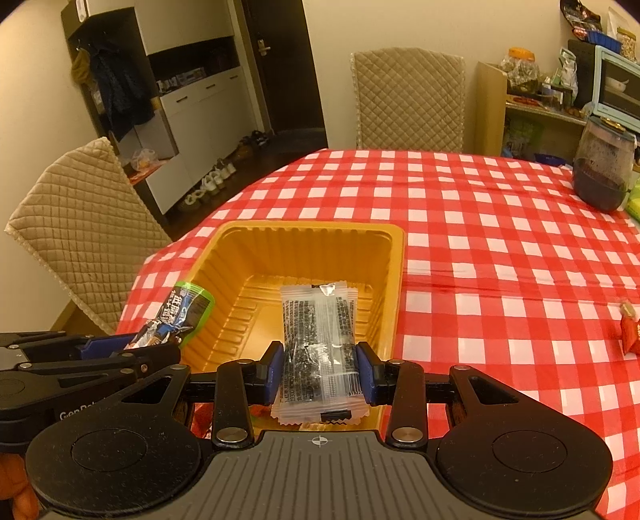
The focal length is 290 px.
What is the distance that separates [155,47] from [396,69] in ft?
5.909

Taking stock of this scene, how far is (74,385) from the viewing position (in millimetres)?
92

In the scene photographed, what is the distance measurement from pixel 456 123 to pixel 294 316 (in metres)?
1.142

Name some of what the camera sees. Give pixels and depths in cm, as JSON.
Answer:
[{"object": "tray", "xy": [395, 256], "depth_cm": 27.1}]

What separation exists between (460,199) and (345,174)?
0.216 metres

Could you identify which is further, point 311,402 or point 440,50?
point 440,50

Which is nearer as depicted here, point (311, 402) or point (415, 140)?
point (311, 402)

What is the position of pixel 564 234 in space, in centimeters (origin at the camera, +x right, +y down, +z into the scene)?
(37.5, -6.4, 34.0)

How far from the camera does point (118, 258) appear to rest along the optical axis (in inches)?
30.38

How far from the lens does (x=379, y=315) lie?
0.245 meters

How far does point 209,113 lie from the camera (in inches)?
86.21

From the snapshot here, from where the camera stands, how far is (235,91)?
96.14 inches

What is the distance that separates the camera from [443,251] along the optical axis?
0.355 m

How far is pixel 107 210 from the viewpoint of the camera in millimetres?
727

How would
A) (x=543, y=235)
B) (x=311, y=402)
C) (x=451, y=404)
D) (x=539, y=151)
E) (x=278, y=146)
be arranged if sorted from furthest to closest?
(x=278, y=146) → (x=539, y=151) → (x=543, y=235) → (x=311, y=402) → (x=451, y=404)

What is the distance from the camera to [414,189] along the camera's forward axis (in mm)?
457

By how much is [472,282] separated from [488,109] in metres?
0.985

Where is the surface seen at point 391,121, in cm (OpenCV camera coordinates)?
(28.1, -60.2, 102.5)
